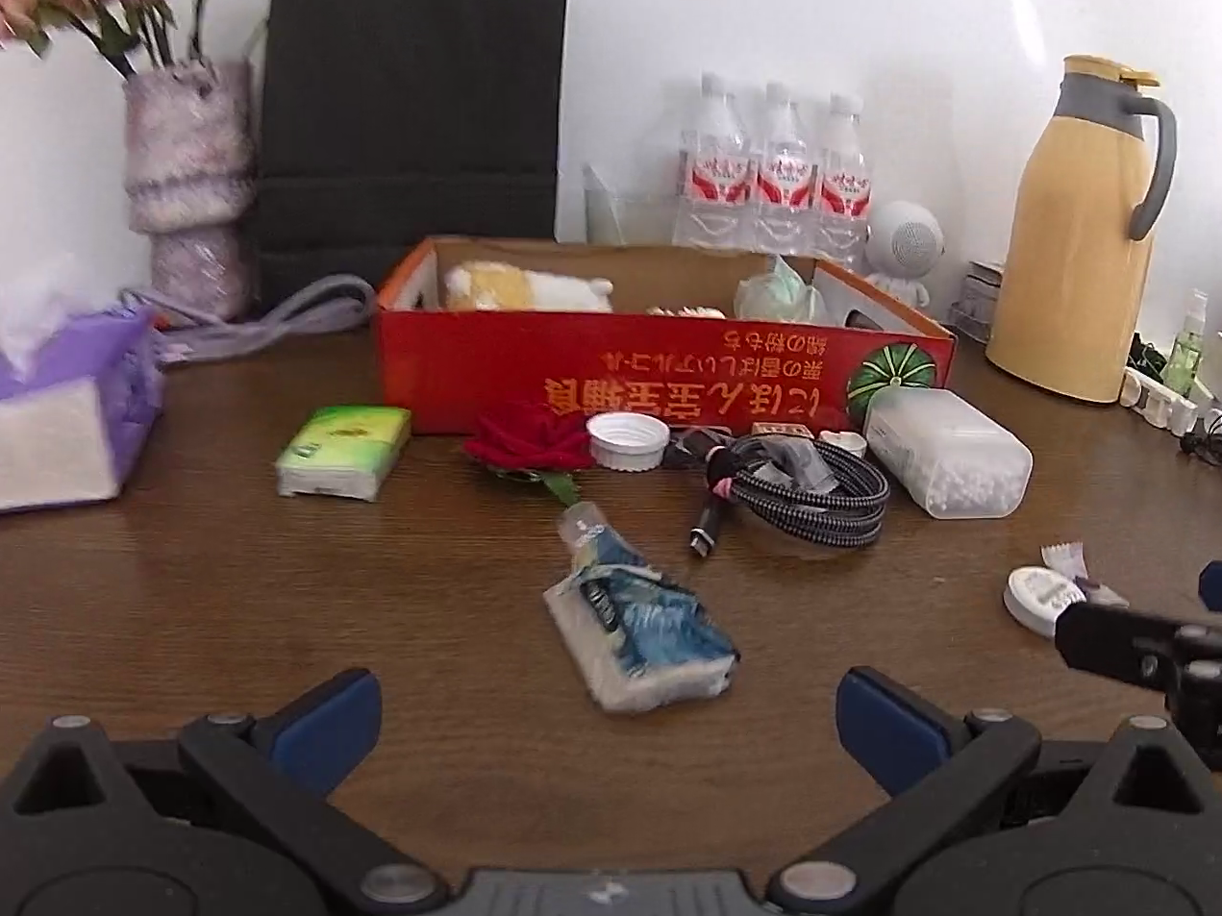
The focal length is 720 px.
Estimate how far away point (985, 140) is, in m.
0.63
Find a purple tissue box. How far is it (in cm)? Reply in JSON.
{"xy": [47, 431], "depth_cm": 26.4}
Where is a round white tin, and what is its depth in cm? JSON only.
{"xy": [1042, 594], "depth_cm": 26.4}
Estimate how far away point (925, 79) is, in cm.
59.4
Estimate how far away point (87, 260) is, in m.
0.58
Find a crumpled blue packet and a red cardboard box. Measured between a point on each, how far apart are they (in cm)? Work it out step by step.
Crumpled blue packet: at (638, 628), depth ~ 22.3 cm
Red cardboard box: at (662, 373), depth ~ 37.1 cm
Gap in the image plane ~ 10.7 cm
Depth gap = 37.1 - 22.3 = 14.8 cm
Straight-line distance = sqrt(gap in the image plane**2 + depth gap**2) = sqrt(10.7**2 + 14.8**2) = 18.3 cm
